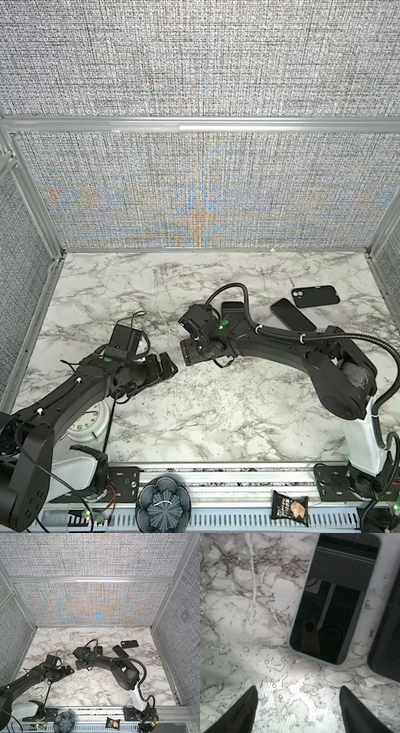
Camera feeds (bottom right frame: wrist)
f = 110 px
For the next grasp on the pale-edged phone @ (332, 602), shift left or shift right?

Right, I think.

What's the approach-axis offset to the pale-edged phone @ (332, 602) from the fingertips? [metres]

Approximately 0.069 metres.

